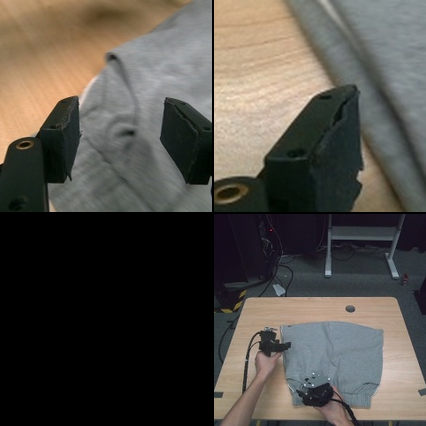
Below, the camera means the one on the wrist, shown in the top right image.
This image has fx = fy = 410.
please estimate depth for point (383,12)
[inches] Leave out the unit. 5.9
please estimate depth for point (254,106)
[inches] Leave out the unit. 5.4
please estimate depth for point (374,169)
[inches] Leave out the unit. 4.7
